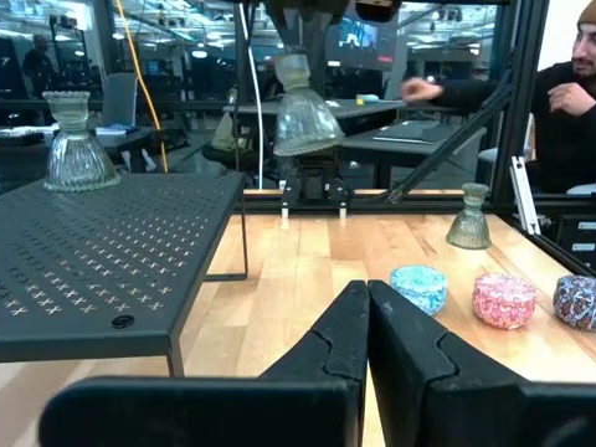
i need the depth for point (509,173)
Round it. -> Around 0.71 m.
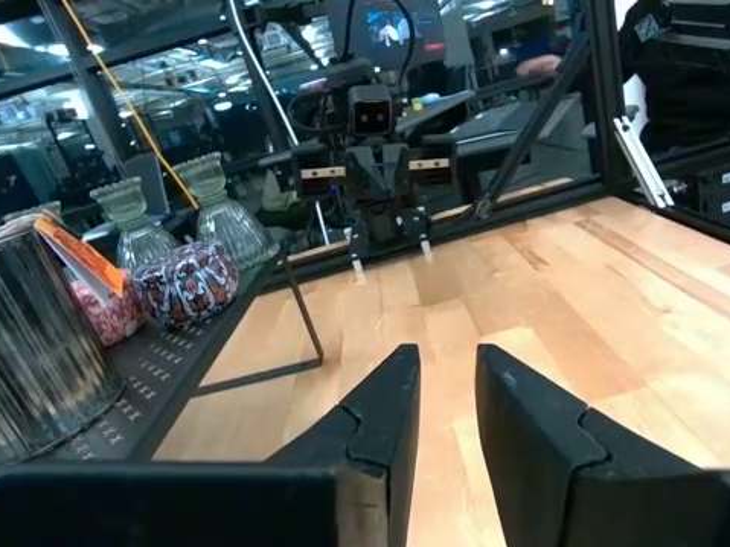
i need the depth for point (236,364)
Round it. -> Around 0.57 m.
